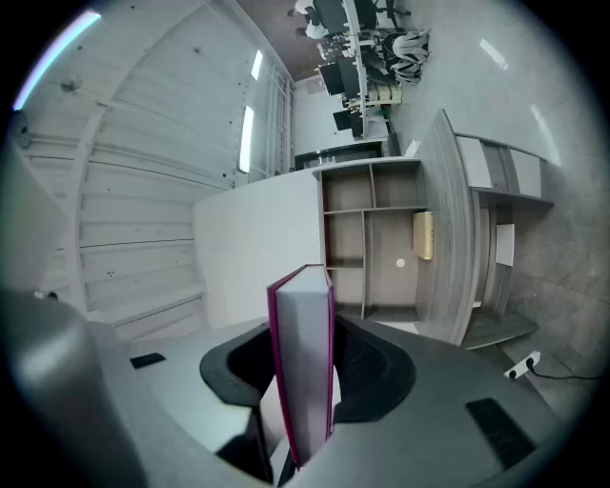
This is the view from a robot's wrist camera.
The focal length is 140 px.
**Question:** What's the range from the camera to the surface at <229, 198> in centimetres? Tell me briefly.
**Answer:** Close to 118.5 cm.

**Question:** The surface at <246, 222> is how far from the camera in centimetres? Tell me briefly.
**Answer:** The camera is 111.8 cm from the surface at <246, 222>.

**Question:** If I'm looking through this camera, how far away is the surface at <400, 171> in centimetres? Tell me briefly.
**Answer:** 70.3 cm.

**Question:** Is the distance from the camera to the surface at <419, 233> greater than the distance to the surface at <220, 221>? Return a boolean.
**Answer:** false

**Question:** camera to the surface at <225, 179> distance pls
Report lengths in centimetres. Tell me briefly.
**Answer:** Approximately 187.6 cm.

